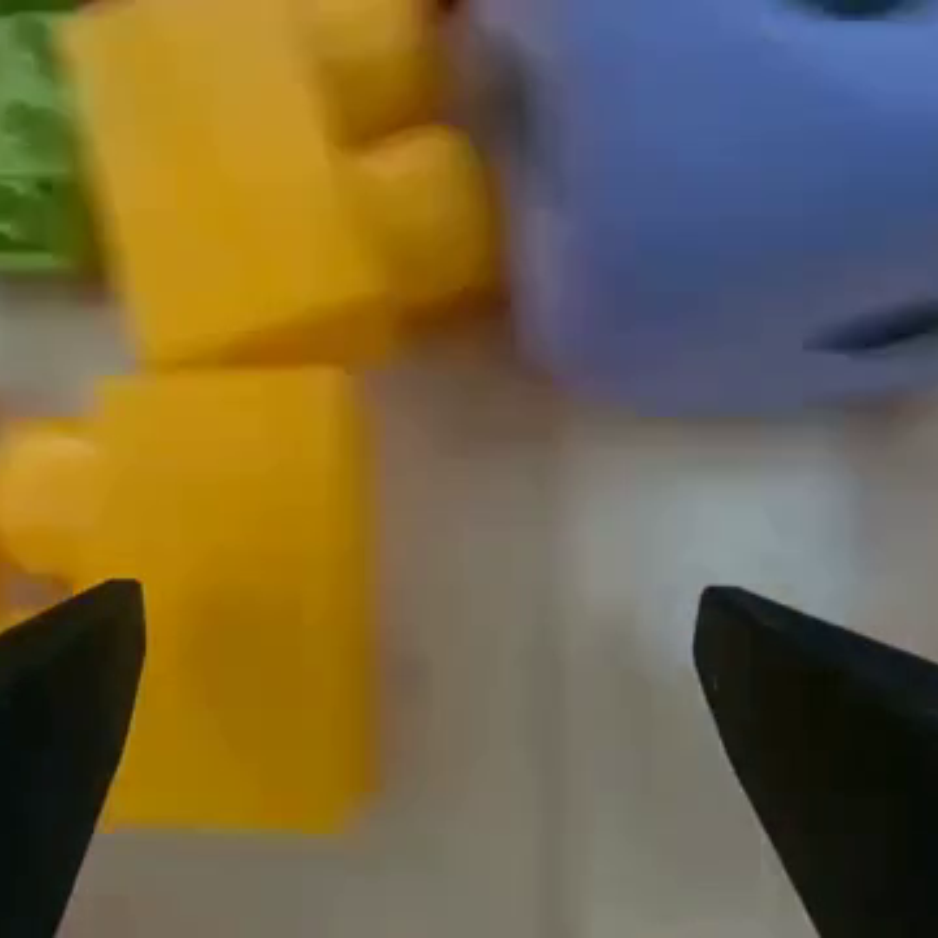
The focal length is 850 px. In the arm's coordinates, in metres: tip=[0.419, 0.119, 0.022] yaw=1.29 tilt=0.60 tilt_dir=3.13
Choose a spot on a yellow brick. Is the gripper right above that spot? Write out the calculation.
Yellow brick: at (243, 574)
Going straight down, the gripper lands at: (443, 624)
Gap right in the picture ≈ -0.025 m
Gap up in the picture ≈ 0.006 m
Picture right, in the arm's axes = (cos(yaw), sin(yaw)) = (cos(1.29), sin(1.29)) = (0.277, 0.961)
Picture up, in the arm's axes = (-sin(yaw), cos(yaw)) = (-0.961, 0.277)
Move = gap right * picture right + gap up * picture up = -0.025 * (0.277, 0.961) + 0.006 * (-0.961, 0.277) = (-0.013, -0.022) m
New position = tip + move = (0.419, 0.119) + (-0.013, -0.022) = (0.406, 0.097) m
Distance to move = sqrt((-0.013)^2 + (-0.022)^2) = 0.026 m
Lined up (within 0.02 m)? 0.026 >= 0.02, so no
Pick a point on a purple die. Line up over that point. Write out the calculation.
Purple die: at (811, 181)
Going straight down, the gripper lands at: (443, 624)
Gap right in the picture ≈ 0.037 m
Gap up in the picture ≈ 0.036 m
Picture right, in the arm's axes = (cos(yaw), sin(yaw)) = (cos(1.29), sin(1.29)) = (0.277, 0.961)
Picture up, in the arm's axes = (-sin(yaw), cos(yaw)) = (-0.961, 0.277)
Move = gap right * picture right + gap up * picture up = 0.037 * (0.277, 0.961) + 0.036 * (-0.961, 0.277) = (-0.024, 0.046) m
New position = tip + move = (0.419, 0.119) + (-0.024, 0.046) = (0.395, 0.165) m
Distance to move = sqrt((-0.024)^2 + 0.046^2) = 0.052 m
Lined up to begin with (within 0.02 m)? 0.052 >= 0.02, so no
